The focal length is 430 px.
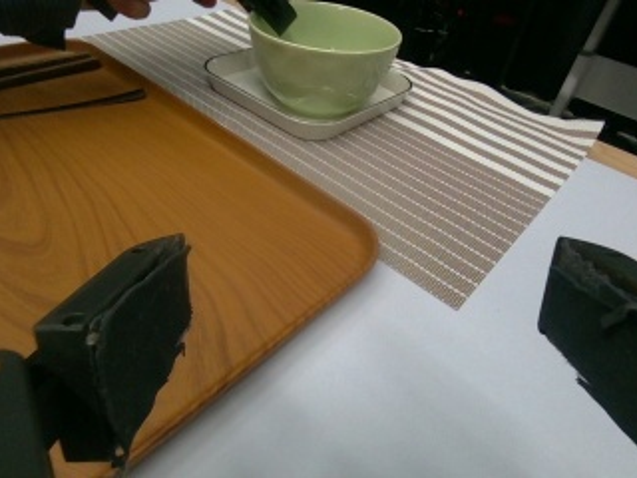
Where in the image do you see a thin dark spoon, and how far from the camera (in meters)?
(28, 110), 0.320 meters

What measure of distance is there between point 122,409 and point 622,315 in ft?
0.26

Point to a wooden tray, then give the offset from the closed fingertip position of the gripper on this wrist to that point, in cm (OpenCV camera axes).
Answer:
(100,200), offset (-13.9, -2.9, 14.4)

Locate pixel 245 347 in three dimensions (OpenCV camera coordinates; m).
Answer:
(-0.032, 0.048, 0.194)

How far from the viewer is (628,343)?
2.64 inches

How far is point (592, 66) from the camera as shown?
4.713ft

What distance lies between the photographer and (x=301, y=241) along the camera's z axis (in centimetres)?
24.8

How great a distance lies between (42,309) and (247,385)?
10.1cm

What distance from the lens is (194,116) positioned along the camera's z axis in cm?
32.6

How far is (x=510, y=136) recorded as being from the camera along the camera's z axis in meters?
0.38

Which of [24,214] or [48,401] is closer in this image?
[48,401]

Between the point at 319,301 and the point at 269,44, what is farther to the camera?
the point at 269,44

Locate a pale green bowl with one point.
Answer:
[323,60]

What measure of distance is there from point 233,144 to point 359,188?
3.69 inches

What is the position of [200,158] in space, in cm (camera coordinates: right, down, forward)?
(-8.1, -5.5, 29.7)

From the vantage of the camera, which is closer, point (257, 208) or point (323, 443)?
point (323, 443)

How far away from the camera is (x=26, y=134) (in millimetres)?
297

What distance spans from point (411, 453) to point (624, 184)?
0.30 m

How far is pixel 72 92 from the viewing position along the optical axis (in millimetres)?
346

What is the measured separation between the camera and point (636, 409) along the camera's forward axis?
66 millimetres
